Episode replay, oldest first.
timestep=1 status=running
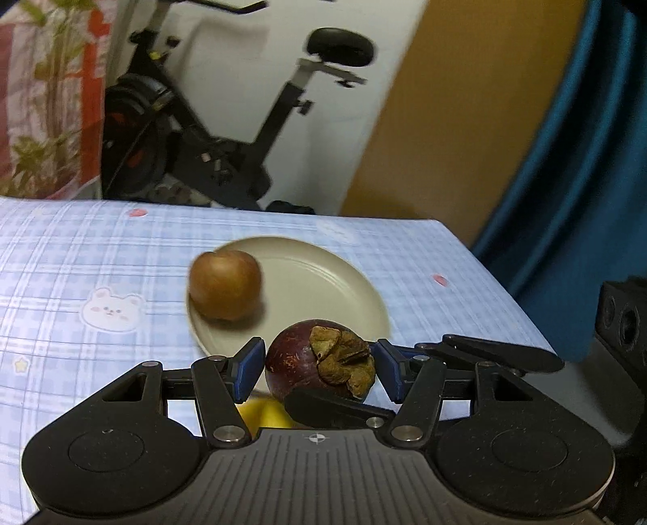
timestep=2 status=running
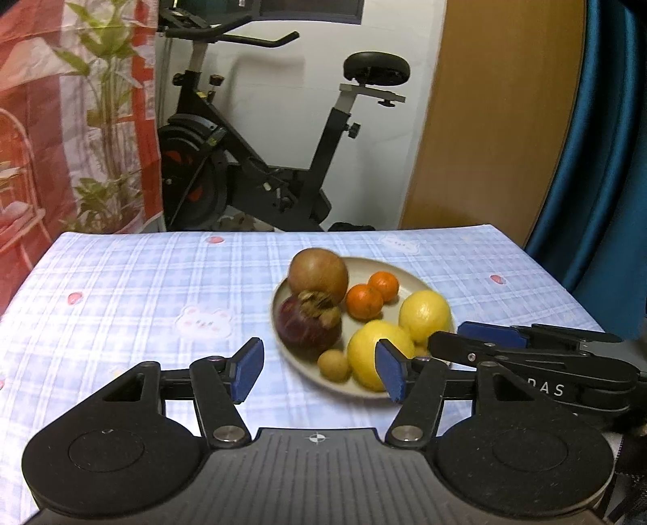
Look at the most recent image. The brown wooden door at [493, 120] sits 46 cm from the camera.
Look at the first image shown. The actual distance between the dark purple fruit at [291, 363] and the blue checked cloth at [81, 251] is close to 28 cm.
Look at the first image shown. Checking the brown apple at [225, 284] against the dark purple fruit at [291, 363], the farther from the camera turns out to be the brown apple.
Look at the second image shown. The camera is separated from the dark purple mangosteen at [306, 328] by 25 cm.
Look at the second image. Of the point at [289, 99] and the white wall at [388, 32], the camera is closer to the white wall at [388, 32].
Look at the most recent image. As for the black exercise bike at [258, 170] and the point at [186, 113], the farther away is the point at [186, 113].
